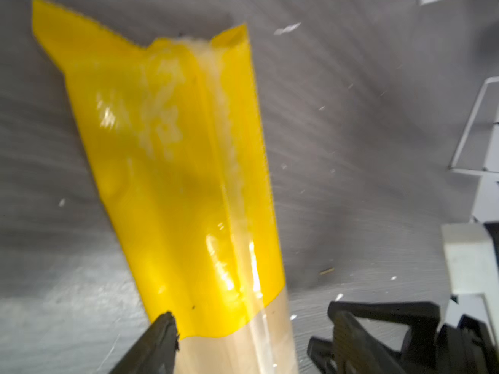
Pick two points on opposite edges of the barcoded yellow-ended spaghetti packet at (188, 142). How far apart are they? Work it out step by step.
Actual size ~ 8.2 cm
Edge pixels: (95, 180), (259, 114)
Apparent size = sqrt((259 - 95)**2 + (180 - 114)**2) = 177 px
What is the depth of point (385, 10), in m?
0.237
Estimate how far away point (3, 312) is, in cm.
10.2
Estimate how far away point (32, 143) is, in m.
0.099
